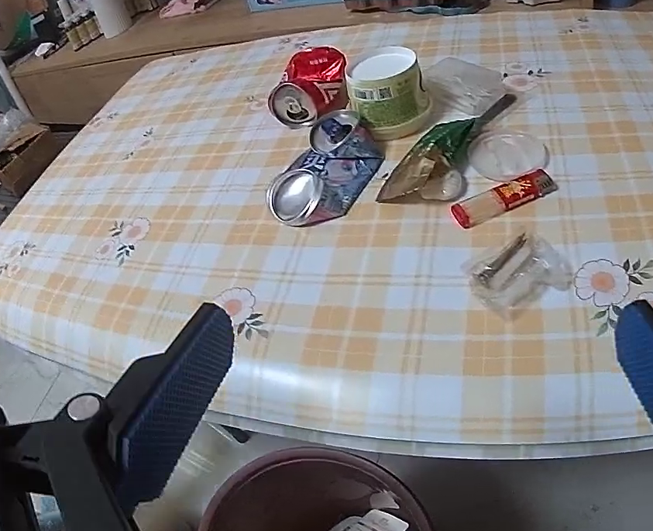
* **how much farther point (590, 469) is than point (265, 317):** 10.2 inches.
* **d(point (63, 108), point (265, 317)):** 60.2 inches.
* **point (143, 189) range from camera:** 20.3 inches.
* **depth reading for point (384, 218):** 15.0 inches.
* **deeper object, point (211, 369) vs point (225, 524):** Point (225, 524).
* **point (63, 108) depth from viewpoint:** 57.3 inches.
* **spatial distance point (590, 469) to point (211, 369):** 28.2 inches.
